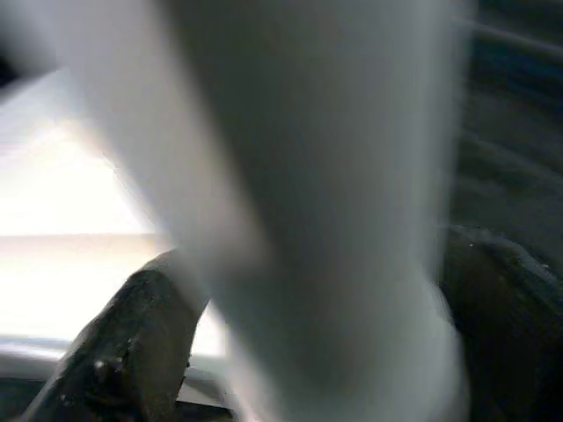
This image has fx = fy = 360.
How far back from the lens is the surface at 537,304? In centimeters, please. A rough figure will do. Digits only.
6
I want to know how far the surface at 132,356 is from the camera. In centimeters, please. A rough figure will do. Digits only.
6
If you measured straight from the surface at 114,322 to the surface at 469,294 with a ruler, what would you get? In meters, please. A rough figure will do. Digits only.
0.07
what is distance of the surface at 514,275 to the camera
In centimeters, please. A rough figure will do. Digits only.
7
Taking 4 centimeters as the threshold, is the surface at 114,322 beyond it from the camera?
Yes
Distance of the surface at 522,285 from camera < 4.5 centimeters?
No
